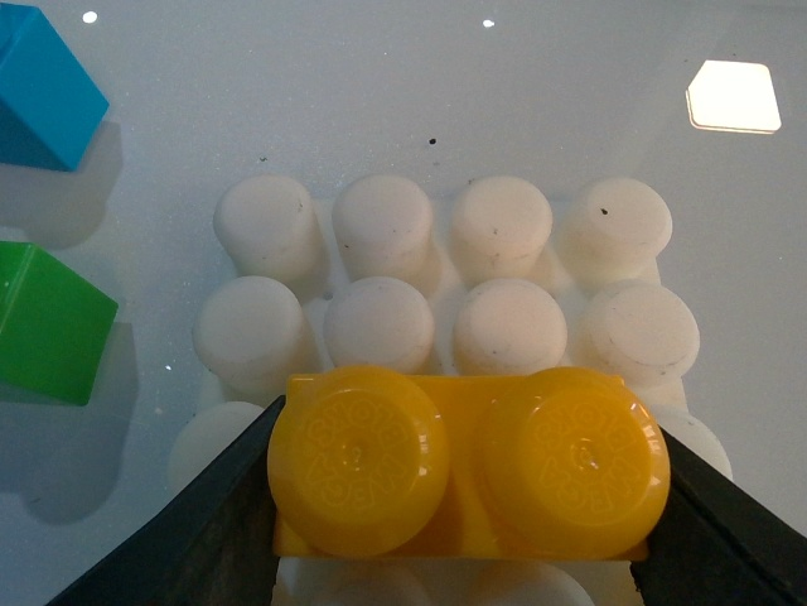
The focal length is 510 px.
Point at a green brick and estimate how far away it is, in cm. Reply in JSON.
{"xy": [44, 322], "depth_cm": 12.3}
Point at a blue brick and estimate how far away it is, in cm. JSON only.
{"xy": [44, 89], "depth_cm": 15.6}
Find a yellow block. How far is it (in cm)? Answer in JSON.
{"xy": [467, 461], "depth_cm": 8.0}
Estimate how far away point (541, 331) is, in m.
0.13
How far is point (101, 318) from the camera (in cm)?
14.5
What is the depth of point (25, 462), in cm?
13.5
